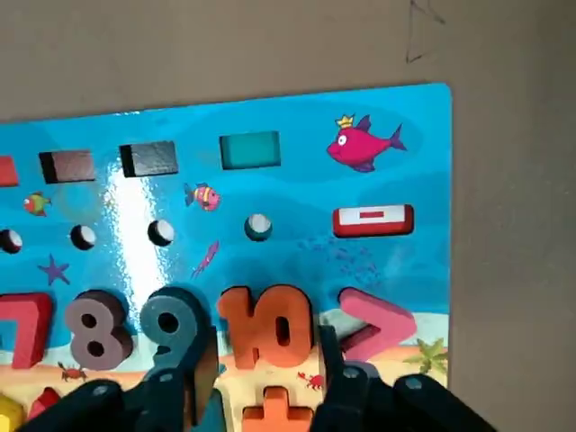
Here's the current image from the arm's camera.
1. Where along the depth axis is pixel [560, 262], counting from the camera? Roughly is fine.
Somewhere near 15cm.
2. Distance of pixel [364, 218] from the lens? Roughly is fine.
I'd say 15cm.
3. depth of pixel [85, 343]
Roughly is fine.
Depth: 17cm.
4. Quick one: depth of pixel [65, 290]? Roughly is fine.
About 17cm.
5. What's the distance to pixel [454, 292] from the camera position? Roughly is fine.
Its depth is about 15cm.
